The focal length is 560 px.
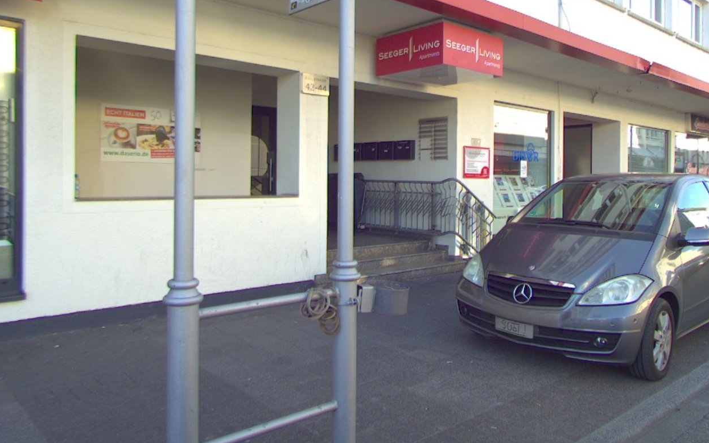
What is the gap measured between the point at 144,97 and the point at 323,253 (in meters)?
3.23

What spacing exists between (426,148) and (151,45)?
16.3ft

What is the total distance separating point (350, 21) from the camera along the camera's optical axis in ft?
8.92

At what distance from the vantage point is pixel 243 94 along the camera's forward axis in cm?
865

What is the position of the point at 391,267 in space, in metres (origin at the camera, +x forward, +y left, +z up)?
(8.02, -0.53, -0.62)

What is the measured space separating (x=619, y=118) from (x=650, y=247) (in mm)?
9579

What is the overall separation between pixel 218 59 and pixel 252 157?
258 cm

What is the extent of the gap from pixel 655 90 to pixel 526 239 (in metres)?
9.39

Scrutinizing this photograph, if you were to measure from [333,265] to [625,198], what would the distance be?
3.71m

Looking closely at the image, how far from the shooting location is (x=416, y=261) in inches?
342

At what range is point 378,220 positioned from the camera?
10.5 m

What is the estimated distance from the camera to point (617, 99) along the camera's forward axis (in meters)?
12.4

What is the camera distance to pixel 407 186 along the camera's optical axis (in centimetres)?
983

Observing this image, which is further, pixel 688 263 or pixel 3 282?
pixel 3 282

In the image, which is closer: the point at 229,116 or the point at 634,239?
the point at 634,239

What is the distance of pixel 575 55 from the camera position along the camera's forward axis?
886 centimetres

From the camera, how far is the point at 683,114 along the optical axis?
49.2 feet

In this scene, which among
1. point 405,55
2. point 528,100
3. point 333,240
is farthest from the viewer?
point 528,100

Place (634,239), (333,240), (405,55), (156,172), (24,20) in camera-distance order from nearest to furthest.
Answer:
(634,239) → (24,20) → (405,55) → (156,172) → (333,240)

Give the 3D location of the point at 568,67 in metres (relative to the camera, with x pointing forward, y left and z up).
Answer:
(9.75, -3.81, 2.63)

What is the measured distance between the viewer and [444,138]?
913 centimetres

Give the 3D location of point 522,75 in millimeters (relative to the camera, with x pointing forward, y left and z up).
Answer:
(9976, -3044, 2530)

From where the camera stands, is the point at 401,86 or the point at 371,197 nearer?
the point at 401,86
